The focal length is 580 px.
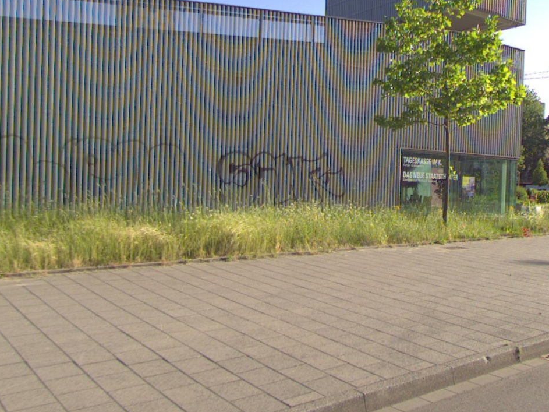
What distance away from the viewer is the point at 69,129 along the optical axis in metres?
15.7

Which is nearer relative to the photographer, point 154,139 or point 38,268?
point 38,268

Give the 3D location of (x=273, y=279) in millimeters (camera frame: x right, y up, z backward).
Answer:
(0, -951, -7861)

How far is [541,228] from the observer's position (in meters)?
16.2

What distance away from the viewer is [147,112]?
55.1 ft

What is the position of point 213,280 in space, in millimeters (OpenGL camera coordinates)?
(-780, -934, -7656)

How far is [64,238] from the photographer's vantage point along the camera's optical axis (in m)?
8.90

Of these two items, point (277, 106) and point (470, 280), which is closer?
point (470, 280)

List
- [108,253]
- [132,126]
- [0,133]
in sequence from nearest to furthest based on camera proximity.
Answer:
1. [108,253]
2. [0,133]
3. [132,126]

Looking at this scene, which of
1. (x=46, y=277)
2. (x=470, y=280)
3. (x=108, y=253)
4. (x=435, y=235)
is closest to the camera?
(x=46, y=277)

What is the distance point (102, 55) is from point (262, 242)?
8525 millimetres

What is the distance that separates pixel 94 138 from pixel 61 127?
2.80 ft

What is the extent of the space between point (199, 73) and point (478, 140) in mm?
12800

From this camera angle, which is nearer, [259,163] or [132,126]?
[132,126]

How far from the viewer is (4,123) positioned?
14.9m

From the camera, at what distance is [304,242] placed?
431 inches

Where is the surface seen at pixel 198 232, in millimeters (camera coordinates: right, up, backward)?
(-1263, -435, -9926)

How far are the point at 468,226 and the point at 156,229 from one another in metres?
9.26

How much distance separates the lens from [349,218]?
13.6m

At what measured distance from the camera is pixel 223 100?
1795cm

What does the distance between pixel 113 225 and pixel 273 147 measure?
10.4 meters

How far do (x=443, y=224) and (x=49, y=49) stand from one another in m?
10.9

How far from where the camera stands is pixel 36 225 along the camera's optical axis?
964 centimetres
